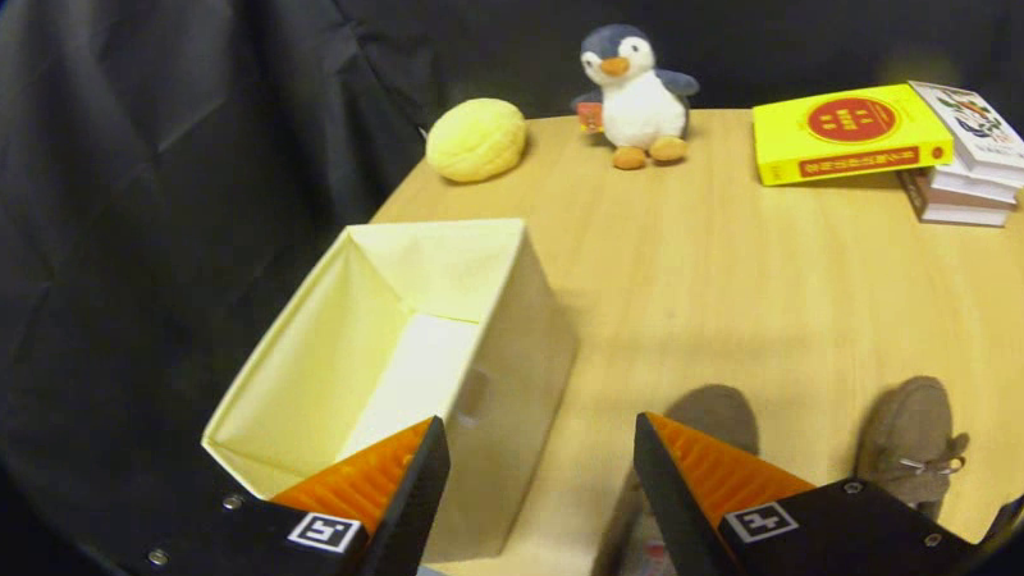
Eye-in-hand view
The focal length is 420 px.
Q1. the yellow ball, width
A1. 0.152 m wide.

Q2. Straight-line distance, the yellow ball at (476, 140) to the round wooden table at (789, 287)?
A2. approx 0.464 m

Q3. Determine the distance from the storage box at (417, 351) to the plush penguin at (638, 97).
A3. Close to 0.450 m.

